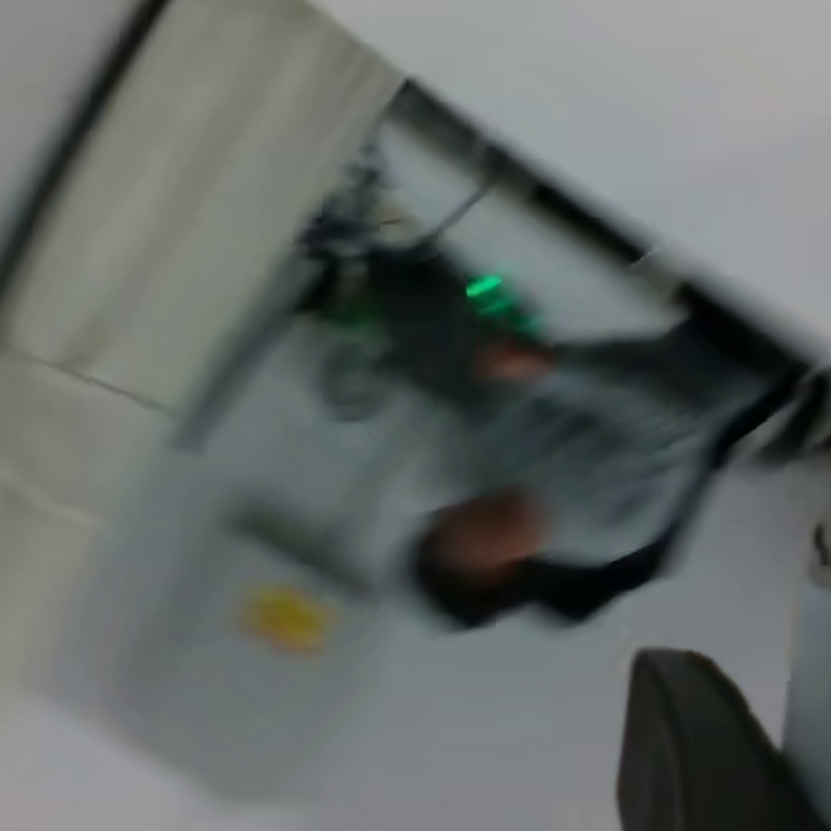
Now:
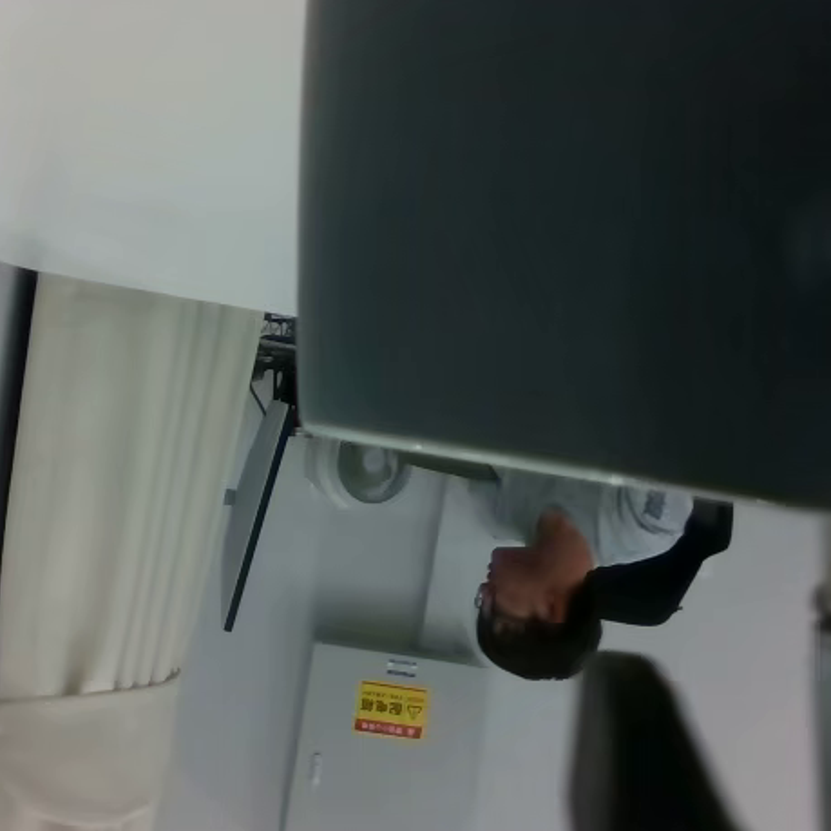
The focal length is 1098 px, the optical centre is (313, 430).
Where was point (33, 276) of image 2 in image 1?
out of view
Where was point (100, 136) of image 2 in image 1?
out of view
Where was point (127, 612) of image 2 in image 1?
[155, 317]
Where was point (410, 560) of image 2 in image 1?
[346, 489]
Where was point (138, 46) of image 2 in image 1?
out of view
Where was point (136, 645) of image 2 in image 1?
[149, 353]
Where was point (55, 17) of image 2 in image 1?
out of view
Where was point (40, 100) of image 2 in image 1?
out of view
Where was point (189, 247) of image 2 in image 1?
out of view
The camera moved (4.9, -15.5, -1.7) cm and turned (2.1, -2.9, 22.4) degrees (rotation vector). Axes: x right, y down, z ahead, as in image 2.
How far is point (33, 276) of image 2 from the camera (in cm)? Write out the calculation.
In image 1: out of view, so can't triangulate
Depth by eye ~ 86.4 cm
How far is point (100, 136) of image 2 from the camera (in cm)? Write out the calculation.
In image 1: out of view, so can't triangulate
Depth by eye ~ 37.5 cm
